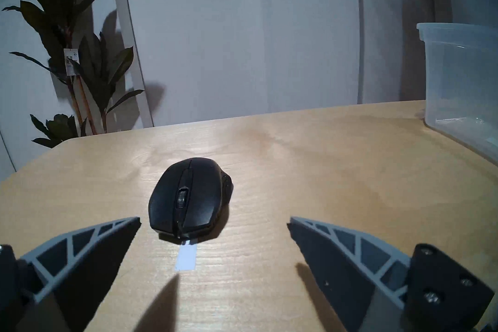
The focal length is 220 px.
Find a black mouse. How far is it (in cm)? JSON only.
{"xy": [190, 198], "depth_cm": 17.4}
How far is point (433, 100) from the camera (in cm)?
29.6
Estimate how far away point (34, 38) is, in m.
1.191
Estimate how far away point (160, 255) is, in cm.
16.2
